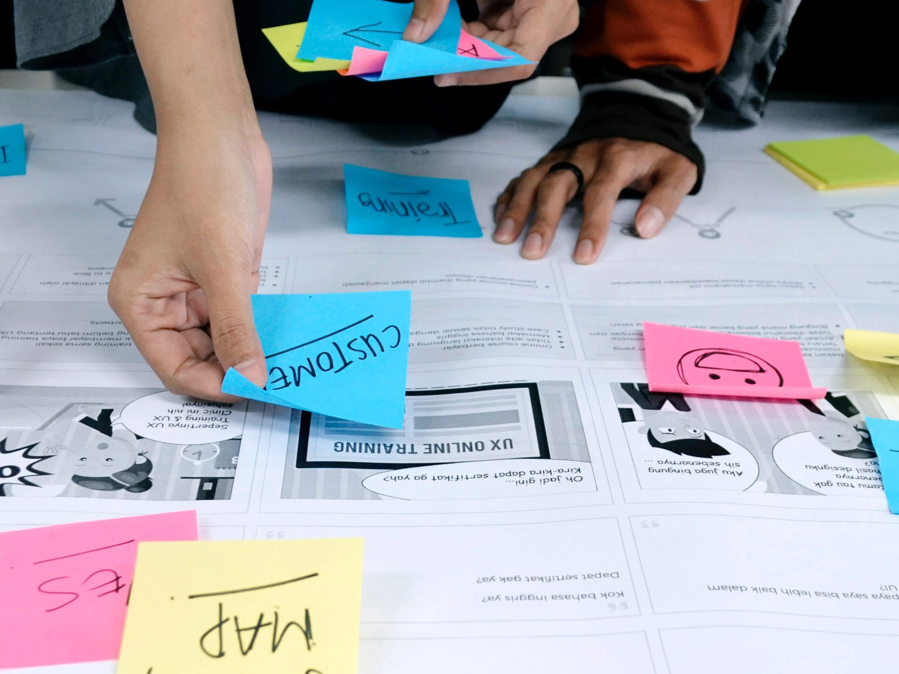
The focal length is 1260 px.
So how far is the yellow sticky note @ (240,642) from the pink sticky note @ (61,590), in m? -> about 0.06 metres
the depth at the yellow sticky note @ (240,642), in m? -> about 0.36 metres
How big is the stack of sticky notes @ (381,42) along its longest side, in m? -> about 0.11 metres
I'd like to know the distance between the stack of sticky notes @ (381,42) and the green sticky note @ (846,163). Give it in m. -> about 0.28 metres
